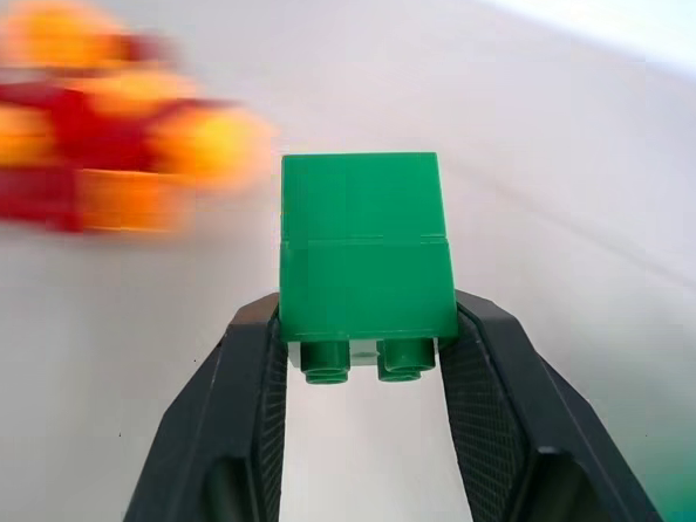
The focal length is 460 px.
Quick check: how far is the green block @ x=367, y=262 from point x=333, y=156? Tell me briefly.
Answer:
Best guess: 2.4 centimetres.
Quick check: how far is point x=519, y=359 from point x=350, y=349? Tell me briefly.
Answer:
Best guess: 3.3 centimetres.
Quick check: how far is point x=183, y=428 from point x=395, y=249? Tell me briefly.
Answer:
Best guess: 4.8 centimetres.
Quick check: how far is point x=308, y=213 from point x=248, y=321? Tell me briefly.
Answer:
Best guess: 2.5 centimetres.
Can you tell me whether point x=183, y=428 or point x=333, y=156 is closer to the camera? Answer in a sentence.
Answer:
Point x=183, y=428 is the nearer one.
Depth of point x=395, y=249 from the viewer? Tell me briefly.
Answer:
Roughly 8.8 centimetres from the viewpoint.
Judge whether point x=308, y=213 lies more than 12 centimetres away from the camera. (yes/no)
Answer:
no
